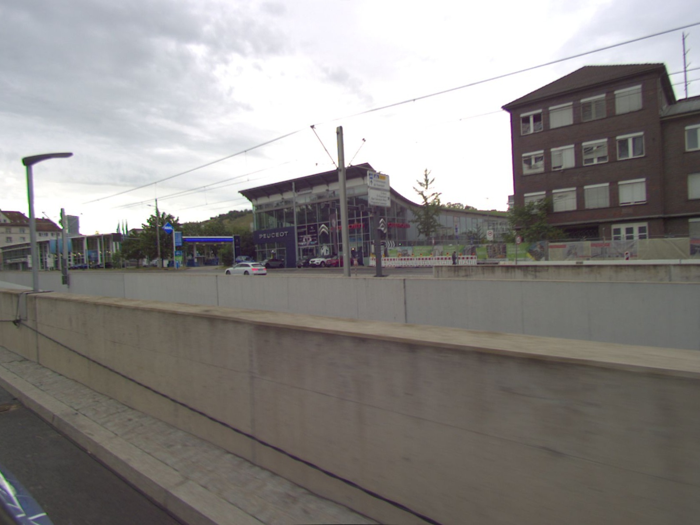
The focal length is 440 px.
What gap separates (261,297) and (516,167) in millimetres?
34051

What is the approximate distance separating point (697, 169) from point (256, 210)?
54.3 metres

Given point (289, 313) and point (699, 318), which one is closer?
point (699, 318)

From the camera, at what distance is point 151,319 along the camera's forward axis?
24445mm

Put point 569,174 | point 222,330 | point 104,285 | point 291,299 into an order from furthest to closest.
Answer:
1. point 569,174
2. point 104,285
3. point 222,330
4. point 291,299

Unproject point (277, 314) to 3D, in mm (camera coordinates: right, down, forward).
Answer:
(-2854, 2008, 17178)

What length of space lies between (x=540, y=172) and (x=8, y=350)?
4331cm

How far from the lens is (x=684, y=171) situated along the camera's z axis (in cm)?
3564

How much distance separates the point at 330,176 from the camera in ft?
186

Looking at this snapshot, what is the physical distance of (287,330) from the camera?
55.1ft

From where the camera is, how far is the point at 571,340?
10249mm

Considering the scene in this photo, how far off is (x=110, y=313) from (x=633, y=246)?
38845 mm

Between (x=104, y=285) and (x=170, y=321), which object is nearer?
(x=170, y=321)

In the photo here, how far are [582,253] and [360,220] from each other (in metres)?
26.7

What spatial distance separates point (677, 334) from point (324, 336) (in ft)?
33.1

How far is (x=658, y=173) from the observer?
35921mm

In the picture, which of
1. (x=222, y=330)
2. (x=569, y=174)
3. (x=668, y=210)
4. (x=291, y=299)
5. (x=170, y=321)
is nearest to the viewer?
(x=291, y=299)

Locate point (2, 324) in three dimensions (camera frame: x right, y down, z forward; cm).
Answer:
(-596, 104, 745)

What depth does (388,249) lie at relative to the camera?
162 ft

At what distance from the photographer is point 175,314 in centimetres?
2251

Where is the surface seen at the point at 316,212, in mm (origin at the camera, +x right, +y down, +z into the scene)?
(-4632, -6722, 60263)

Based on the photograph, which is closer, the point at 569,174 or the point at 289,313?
the point at 289,313

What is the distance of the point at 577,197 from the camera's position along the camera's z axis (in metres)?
39.9
